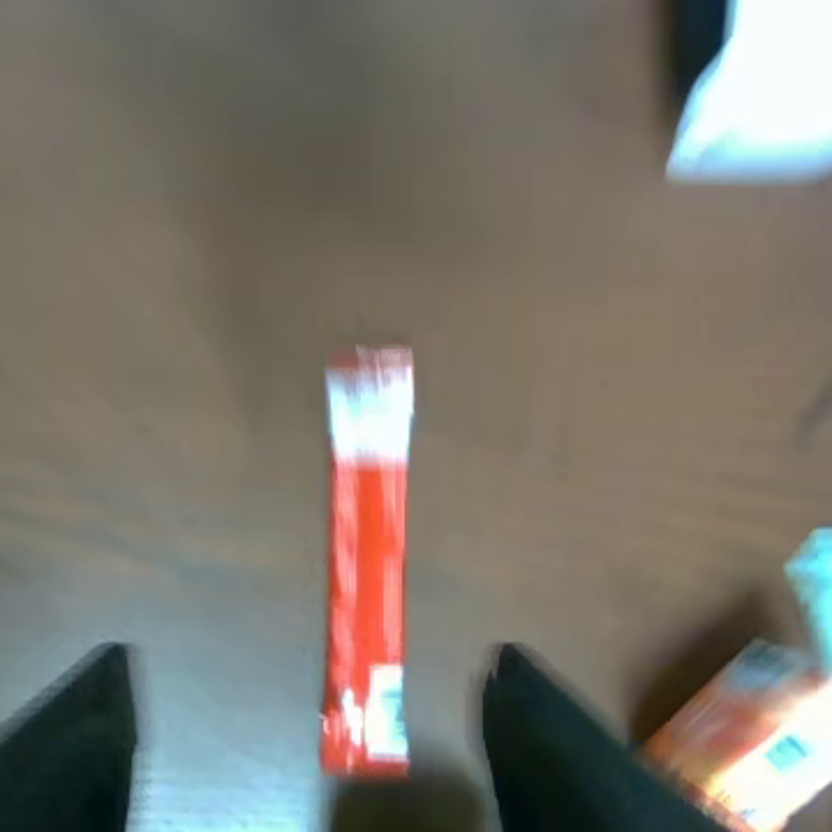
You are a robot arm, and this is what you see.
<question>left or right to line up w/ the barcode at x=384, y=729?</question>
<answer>right</answer>
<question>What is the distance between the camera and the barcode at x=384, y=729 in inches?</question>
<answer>11.7</answer>
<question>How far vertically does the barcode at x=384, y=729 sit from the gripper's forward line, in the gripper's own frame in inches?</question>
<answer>6.7 down</answer>
